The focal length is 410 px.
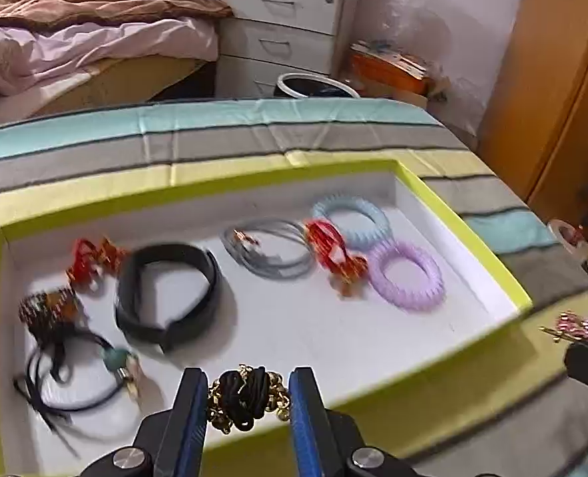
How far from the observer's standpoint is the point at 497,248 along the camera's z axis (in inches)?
11.64

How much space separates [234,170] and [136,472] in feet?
0.883

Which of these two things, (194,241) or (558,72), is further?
(558,72)

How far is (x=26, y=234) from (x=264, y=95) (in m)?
1.232

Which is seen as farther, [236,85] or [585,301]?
[236,85]

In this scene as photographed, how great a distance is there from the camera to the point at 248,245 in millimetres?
242

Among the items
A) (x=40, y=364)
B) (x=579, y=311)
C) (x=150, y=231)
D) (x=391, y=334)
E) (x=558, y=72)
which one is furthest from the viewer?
(x=558, y=72)

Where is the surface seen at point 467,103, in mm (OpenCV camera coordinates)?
(743, -579, 1563)

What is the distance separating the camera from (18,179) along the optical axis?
10.68 inches

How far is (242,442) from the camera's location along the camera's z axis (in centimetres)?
13.7

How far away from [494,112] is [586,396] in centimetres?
145.6

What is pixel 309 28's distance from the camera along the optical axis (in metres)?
1.148

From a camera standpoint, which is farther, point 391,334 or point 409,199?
point 409,199

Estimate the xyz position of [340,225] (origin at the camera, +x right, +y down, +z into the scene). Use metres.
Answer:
(0.032, -0.009, 0.281)

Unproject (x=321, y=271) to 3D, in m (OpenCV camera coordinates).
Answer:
(0.017, 0.020, 0.244)

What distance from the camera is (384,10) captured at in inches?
54.52

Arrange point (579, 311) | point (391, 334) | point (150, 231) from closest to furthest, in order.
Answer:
1. point (391, 334)
2. point (150, 231)
3. point (579, 311)

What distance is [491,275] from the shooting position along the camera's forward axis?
23.8 centimetres

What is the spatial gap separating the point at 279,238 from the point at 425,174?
6.92 inches

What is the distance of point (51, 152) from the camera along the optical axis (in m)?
0.302

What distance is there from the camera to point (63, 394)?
157 millimetres

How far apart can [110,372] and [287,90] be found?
1031 mm

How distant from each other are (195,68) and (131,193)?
111.9 cm
